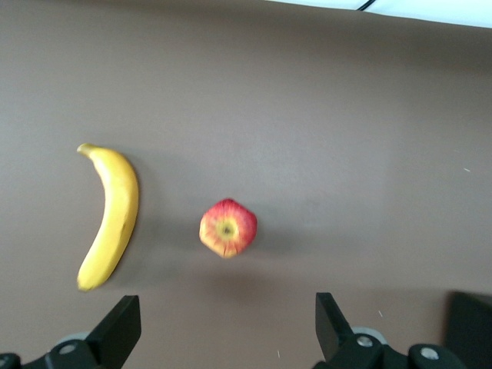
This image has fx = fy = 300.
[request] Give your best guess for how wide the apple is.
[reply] 6.3 cm
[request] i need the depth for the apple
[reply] 34.4 cm
